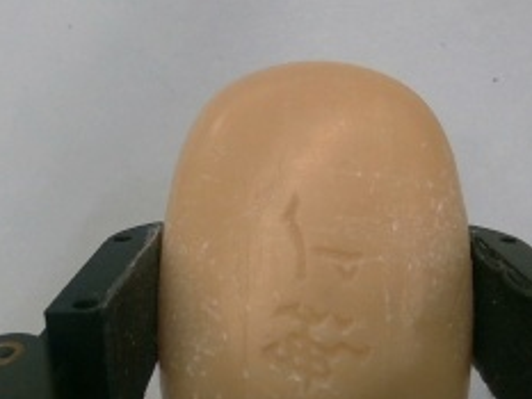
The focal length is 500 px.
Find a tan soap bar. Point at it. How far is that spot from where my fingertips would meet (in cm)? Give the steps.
Where the fingertips would meet: at (300, 250), depth ≈ 10.8 cm
Tan soap bar: at (316, 318), depth ≈ 8.2 cm
Ahead = object depth − fingertip depth = 8.2 − 10.8 = -2.6 cm
Right of the fingertips ≈ 0.1 cm
Down from the fingertips ≈ 1.2 cm
Total distance = √(ahead² + right² + down²) = √((-2.6)² + 0.1² + 1.2²) = 2.9 cm
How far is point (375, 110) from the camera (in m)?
0.093
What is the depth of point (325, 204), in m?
0.085
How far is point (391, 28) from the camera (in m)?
0.165
